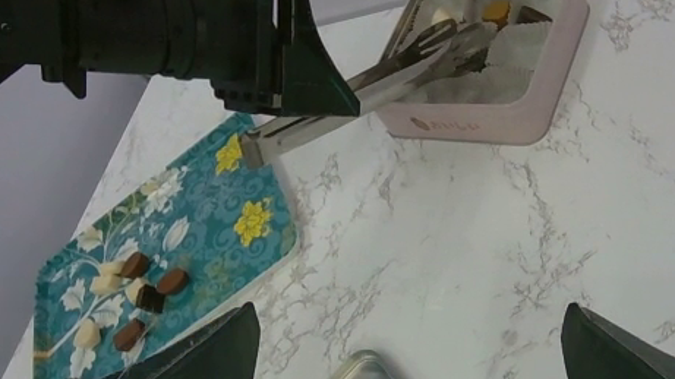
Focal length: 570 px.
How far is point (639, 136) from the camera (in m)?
0.48
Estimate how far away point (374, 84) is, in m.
0.52
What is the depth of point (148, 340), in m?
0.63
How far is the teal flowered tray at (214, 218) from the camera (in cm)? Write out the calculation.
Actual size: about 37.6 cm
Opposite edges: (34, 359), (274, 174)
Size in the image = sqrt((274 - 34)^2 + (359 - 174)^2) = 303 px
Depth = focal length * actual size / size in the image = 570 * 37.6 / 303 = 70.7 cm
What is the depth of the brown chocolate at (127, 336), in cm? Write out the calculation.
Actual size: about 4.0 cm
Opposite edges: (116, 347), (142, 322)
Size in the image = sqrt((142 - 116)^2 + (347 - 322)^2) = 36 px
Depth = focal length * actual size / size in the image = 570 * 4.0 / 36 = 63.3 cm
